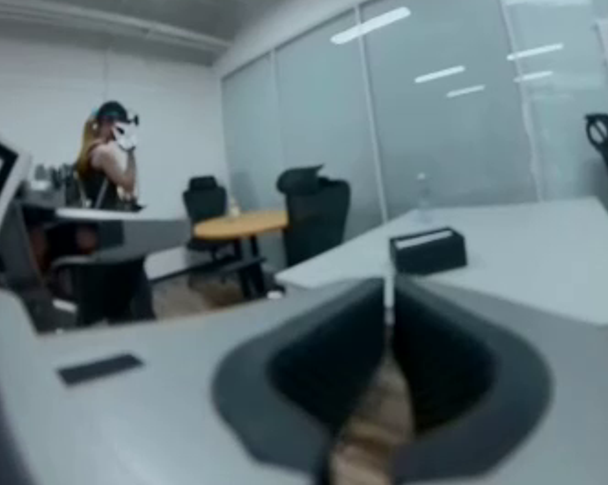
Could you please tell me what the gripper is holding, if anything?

The gripper does not appear to be holding anything.

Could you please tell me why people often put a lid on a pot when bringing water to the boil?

A lid traps heat and steam, so the water boils faster and uses less energy.

Which is the far one, pixel (339, 161) or pixel (500, 207)?

pixel (339, 161)

Using depth, how far is the spot seen at (425, 249) from pixel (180, 191) in meters?

3.35 meters

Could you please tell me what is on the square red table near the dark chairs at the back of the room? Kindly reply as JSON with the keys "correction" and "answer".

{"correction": "The table near the dark chairs is rounded with a yellowish wood-coloured top, not square and red.", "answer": "There seems to be a small, blurry, pale object on it."}

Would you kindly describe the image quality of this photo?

Blurry and soft, with wide-angle distortion.

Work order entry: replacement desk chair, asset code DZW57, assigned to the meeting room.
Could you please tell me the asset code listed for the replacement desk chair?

The asset code listed for the replacement desk chair is DZW57.

what is distance between pixel (339, 161) and pixel (264, 79)
Use meters.

1.37 meters

Which object has the greater depth, the spot seen at (425, 249) or pixel (352, 10)?

pixel (352, 10)

